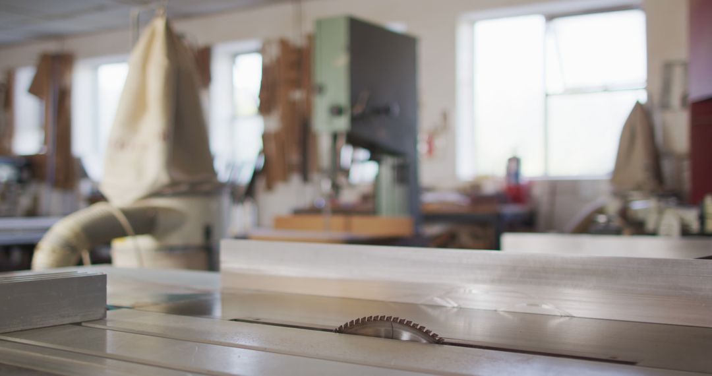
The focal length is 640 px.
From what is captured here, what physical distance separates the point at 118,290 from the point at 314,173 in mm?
5395

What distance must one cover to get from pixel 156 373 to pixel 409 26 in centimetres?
582

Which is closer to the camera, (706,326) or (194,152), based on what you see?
(706,326)

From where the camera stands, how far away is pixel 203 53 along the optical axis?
23.3 feet

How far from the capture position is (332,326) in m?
0.82

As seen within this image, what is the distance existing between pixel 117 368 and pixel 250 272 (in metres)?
0.57

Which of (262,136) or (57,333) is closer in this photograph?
(57,333)

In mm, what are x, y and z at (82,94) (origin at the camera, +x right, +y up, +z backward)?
(-3512, 1205, -8148)

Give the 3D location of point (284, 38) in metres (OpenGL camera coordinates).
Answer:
(-0.75, 1.57, -6.68)

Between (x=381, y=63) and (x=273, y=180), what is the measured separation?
3.95 m

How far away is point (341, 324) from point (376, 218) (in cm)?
216

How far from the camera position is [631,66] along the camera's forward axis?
5.36 metres

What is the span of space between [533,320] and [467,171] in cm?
522

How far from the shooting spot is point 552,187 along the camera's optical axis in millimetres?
5605

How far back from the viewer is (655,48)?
5.15 m

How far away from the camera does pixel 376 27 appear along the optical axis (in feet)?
9.30

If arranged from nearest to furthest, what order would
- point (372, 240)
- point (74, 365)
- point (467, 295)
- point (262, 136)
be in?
point (74, 365)
point (467, 295)
point (372, 240)
point (262, 136)

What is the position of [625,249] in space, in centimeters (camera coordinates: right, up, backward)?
(65, -15, -153)

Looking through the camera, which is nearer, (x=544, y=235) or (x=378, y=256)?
(x=378, y=256)

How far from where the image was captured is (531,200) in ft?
18.4

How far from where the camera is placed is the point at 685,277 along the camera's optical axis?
0.82m

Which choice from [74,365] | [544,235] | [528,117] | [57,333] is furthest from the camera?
[528,117]

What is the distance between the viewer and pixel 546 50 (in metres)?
5.64
